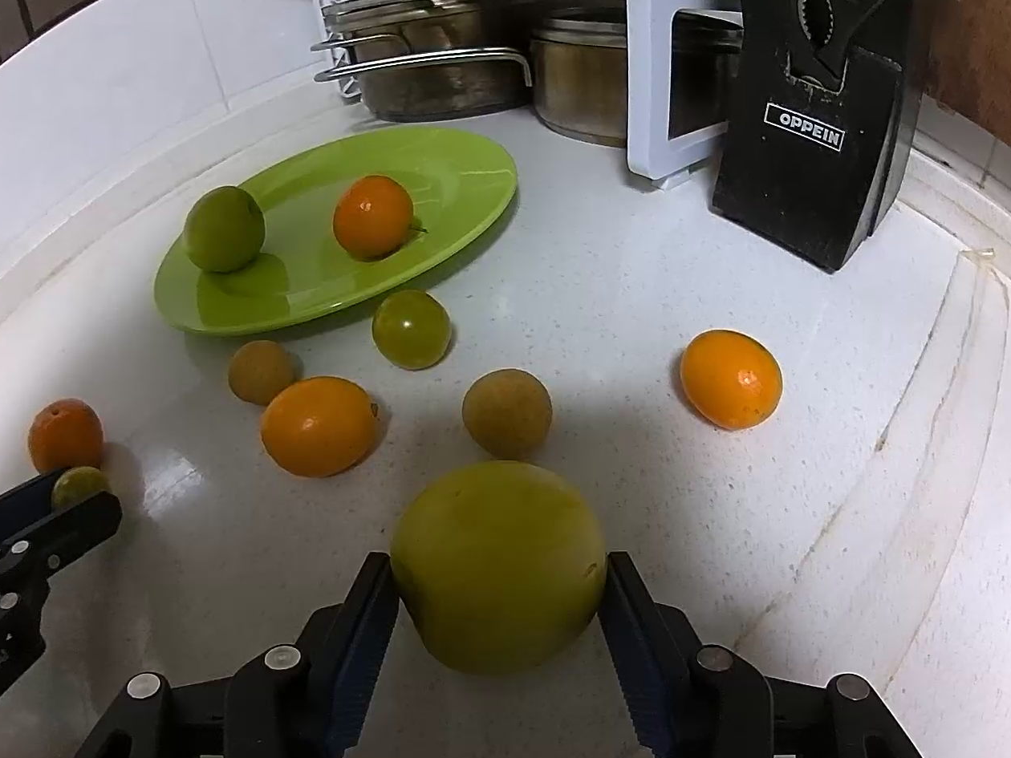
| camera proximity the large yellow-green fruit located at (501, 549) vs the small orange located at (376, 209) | large yellow-green fruit |
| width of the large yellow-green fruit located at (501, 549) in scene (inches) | 2 |
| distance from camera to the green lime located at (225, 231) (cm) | 22 |
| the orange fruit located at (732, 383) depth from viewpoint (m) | 0.14 |
